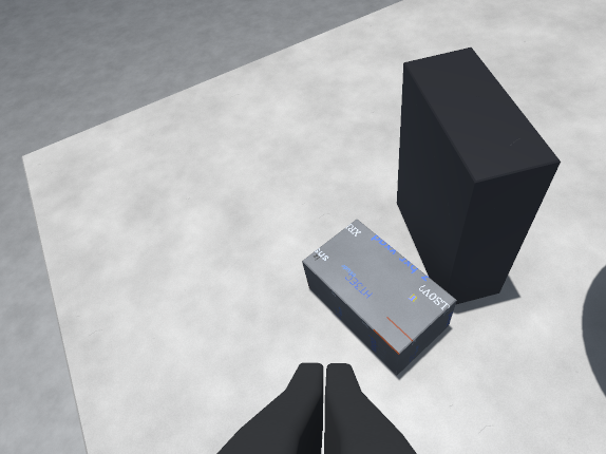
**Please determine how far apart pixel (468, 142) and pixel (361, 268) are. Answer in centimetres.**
Approximately 12 cm

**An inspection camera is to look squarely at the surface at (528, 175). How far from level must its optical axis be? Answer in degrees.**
Approximately 0 degrees

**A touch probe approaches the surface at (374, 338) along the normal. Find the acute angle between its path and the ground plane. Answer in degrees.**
Approximately 1 degree

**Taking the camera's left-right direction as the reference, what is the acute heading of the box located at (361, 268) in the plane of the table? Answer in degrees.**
Approximately 51 degrees

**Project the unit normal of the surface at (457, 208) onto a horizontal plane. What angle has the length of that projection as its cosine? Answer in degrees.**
Approximately 0 degrees

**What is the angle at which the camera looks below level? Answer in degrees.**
Approximately 52 degrees

